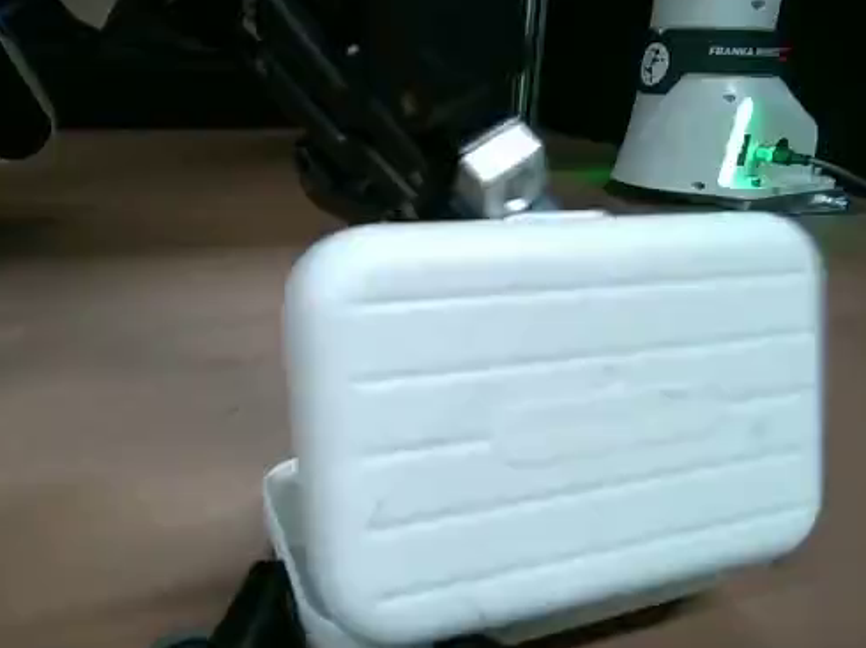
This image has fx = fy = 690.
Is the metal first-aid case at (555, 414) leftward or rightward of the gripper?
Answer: Looks like right.
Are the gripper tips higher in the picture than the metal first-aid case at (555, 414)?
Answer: No.
